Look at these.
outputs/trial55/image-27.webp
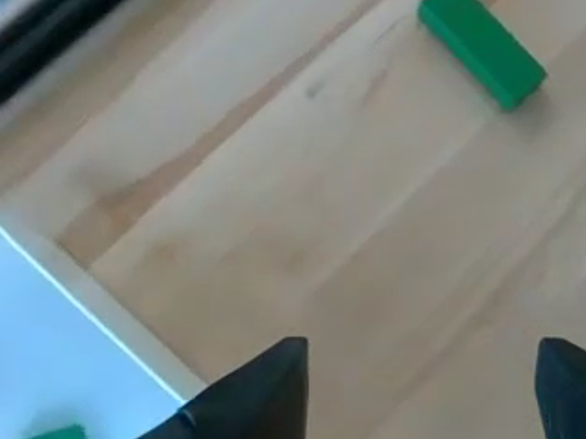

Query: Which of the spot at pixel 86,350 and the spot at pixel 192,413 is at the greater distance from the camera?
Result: The spot at pixel 86,350
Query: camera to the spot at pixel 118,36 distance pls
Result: 34.4 cm
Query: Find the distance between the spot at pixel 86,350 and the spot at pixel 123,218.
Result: 6.8 cm
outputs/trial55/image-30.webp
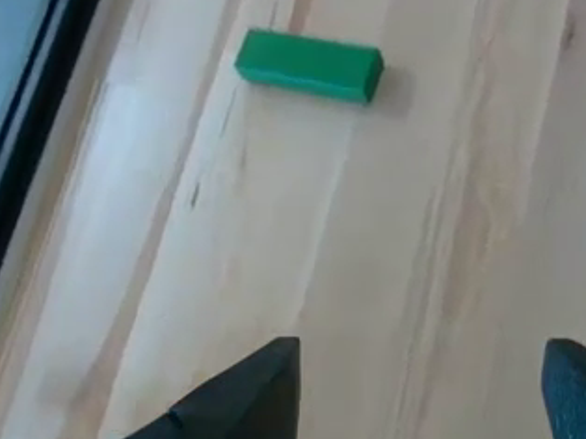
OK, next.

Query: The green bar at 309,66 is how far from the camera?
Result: 31.3 cm
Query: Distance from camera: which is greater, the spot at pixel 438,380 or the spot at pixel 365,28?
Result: The spot at pixel 365,28
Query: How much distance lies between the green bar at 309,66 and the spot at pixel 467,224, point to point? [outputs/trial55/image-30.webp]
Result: 11.4 cm
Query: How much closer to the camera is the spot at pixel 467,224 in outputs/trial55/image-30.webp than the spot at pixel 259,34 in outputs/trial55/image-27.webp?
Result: 6.5 cm
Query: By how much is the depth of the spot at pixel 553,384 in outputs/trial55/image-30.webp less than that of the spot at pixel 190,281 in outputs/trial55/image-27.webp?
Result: 21.4 cm
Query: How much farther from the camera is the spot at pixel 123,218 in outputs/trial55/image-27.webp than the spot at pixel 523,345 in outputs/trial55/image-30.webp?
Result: 7.5 cm
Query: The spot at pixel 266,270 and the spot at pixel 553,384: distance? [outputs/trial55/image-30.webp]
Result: 21.4 cm
